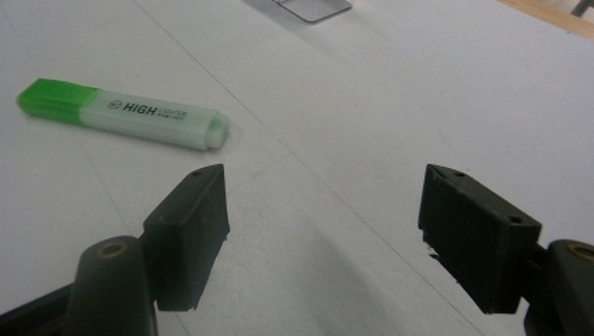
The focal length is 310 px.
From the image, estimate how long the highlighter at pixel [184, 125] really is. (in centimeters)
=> ~12.0 cm
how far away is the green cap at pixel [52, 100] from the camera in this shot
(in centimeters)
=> ~17.0 cm
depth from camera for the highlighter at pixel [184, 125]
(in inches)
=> ~6.5 in
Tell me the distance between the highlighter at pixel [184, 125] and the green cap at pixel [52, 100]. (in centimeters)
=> ~7.8 cm
